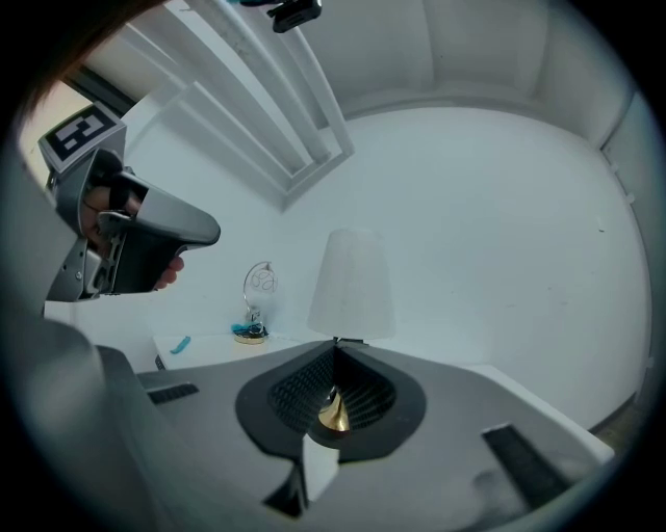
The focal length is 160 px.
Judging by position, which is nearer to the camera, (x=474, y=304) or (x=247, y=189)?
(x=474, y=304)

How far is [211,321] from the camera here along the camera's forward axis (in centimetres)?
63.4

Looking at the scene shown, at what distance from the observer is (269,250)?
1.013 meters

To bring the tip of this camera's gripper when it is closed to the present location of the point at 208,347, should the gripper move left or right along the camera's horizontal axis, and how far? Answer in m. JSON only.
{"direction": "left", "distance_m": 0.482}

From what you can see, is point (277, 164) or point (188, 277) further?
point (277, 164)

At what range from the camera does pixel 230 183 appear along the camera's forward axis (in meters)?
0.753

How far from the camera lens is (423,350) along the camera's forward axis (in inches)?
22.31

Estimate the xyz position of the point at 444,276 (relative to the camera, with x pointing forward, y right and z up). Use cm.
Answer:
(60.9, 49.0, -5.6)

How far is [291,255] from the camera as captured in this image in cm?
97.5

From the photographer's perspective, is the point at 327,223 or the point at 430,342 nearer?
the point at 430,342

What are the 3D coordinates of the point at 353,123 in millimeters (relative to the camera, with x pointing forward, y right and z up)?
(1129, 175, 1275)

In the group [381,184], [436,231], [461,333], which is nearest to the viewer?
[461,333]

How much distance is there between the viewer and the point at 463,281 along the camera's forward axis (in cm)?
57.1

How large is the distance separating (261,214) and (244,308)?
0.604 meters

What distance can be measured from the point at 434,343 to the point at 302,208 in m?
1.089

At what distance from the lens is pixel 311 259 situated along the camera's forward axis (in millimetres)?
905

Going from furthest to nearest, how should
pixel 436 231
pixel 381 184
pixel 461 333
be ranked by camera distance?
pixel 381 184 > pixel 436 231 > pixel 461 333

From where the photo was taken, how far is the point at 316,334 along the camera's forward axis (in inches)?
30.46

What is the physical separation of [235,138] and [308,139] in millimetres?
488

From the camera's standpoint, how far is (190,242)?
12.2 centimetres

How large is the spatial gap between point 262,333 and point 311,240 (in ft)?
1.919

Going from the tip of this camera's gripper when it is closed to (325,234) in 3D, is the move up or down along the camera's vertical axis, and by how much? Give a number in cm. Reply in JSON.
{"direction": "up", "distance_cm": 23.0}

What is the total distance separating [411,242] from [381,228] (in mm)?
172

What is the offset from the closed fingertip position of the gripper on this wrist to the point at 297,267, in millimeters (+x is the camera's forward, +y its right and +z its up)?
(824, -214, 33)

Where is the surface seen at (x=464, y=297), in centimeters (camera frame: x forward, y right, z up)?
(55.3, 56.0, -14.4)

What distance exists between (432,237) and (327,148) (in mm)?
982

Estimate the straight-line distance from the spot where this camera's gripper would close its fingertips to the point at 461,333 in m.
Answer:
0.722
